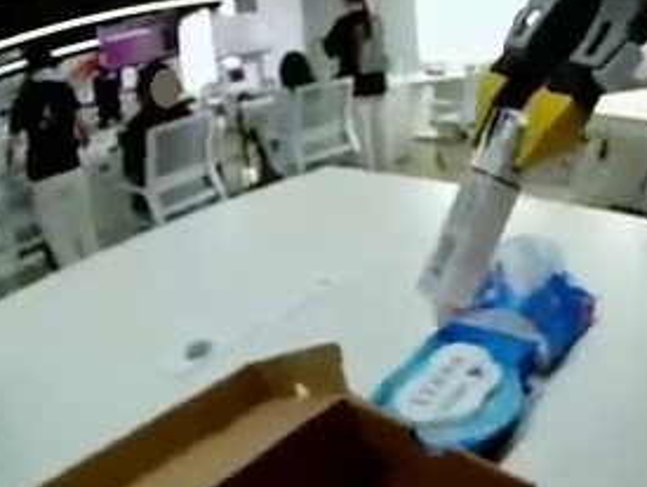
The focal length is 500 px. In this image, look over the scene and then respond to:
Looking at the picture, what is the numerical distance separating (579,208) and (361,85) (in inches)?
118.43

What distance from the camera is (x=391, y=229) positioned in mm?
878

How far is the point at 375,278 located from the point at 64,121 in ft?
8.233

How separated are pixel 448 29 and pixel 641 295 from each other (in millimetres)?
5583

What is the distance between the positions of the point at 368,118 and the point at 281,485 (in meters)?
3.618

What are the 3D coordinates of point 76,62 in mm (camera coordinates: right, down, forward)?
(-3357, -2339, 5650)

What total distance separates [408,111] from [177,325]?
4090 millimetres

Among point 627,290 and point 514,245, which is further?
point 627,290

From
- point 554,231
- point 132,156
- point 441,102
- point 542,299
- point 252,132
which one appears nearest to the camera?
point 542,299

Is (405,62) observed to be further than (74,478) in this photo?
Yes

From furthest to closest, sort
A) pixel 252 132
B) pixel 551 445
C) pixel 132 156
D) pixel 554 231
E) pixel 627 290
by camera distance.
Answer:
1. pixel 252 132
2. pixel 132 156
3. pixel 554 231
4. pixel 627 290
5. pixel 551 445

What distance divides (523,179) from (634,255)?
509 mm

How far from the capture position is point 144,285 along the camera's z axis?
2.742 ft

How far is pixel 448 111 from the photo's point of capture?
444.3 cm

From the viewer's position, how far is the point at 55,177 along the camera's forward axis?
2.517 m

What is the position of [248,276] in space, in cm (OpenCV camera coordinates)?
(-12.2, 5.0, 79.2)

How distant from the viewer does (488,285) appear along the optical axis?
0.514 metres

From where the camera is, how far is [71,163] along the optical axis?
2595 millimetres

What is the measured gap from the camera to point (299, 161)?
330.3 centimetres

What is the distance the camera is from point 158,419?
415 mm

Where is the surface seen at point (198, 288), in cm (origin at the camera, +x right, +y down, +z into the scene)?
(-20.3, 6.7, 78.4)

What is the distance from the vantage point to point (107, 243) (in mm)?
2890
